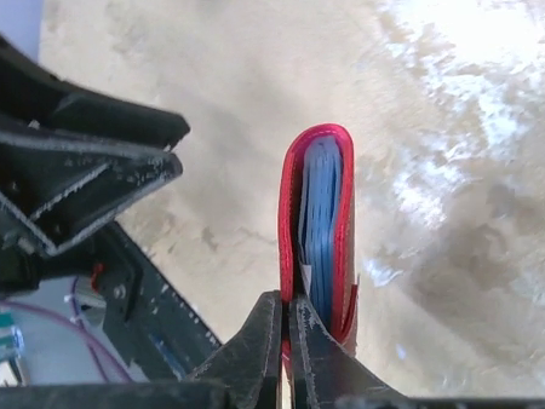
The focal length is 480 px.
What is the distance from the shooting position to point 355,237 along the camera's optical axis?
10.95 inches

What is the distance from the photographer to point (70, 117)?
28.1 cm

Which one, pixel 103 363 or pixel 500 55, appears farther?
pixel 103 363

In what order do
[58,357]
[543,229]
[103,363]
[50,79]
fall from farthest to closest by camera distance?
[58,357]
[103,363]
[50,79]
[543,229]

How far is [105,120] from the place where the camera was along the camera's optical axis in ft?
0.931

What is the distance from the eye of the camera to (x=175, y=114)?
0.289 m

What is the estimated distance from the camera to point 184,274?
416mm

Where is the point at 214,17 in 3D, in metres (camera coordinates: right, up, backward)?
(-0.041, 0.135, -0.359)

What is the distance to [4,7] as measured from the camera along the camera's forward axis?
2.042 feet

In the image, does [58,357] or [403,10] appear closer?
[403,10]

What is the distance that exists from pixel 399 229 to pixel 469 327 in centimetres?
6.2

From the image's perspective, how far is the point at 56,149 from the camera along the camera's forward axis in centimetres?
23.8

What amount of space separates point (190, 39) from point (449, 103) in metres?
0.226

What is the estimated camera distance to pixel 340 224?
134 mm

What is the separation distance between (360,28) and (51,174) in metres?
0.181

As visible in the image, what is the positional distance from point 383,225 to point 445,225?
37 millimetres

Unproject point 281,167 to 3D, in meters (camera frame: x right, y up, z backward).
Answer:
(0.006, 0.024, -0.320)

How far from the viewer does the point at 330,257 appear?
0.435 feet

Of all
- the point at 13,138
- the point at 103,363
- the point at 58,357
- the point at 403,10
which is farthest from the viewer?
the point at 58,357

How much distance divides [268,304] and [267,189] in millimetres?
208

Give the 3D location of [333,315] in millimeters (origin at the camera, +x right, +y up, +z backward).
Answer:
(17, -31, -132)

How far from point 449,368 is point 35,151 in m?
0.236

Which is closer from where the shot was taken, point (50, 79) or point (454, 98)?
point (454, 98)
